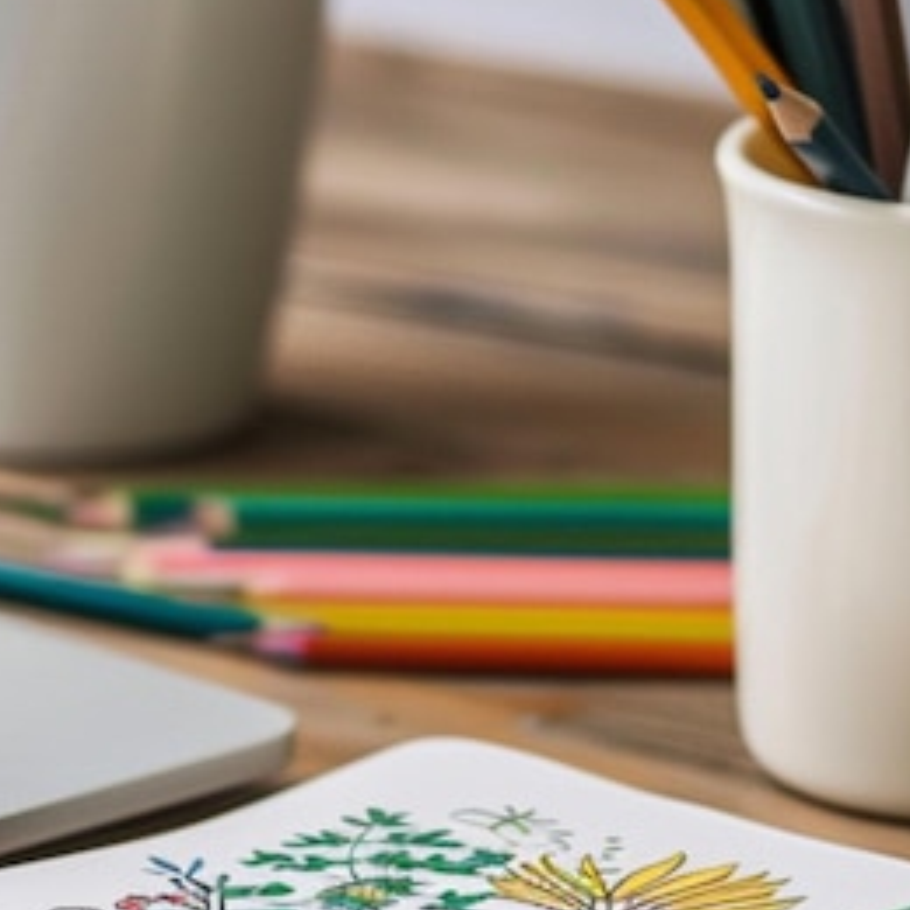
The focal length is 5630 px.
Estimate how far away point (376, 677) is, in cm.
102.5
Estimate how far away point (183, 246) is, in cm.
113.8
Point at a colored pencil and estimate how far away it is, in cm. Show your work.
Position in the image: (397, 502)
Edge pixels: (61, 509), (726, 495)
Size in the image = sqrt((726 - 61)^2 + (509 - 495)^2) = 665 px
Real size: about 12.9 cm
Distance from the camera = focal length * real size / size in the image = 5630 * 12.9 / 665 = 109.2 cm
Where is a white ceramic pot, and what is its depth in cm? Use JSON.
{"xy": [40, 180], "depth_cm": 112.4}
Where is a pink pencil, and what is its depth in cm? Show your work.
Position in the image: (425, 575)
Edge pixels: (124, 568), (726, 582)
Size in the image = sqrt((726 - 124)^2 + (582 - 568)^2) = 602 px
Real size: about 11.2 cm
Distance from the camera = focal length * real size / size in the image = 5630 * 11.2 / 602 = 104.7 cm
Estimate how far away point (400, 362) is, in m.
1.22
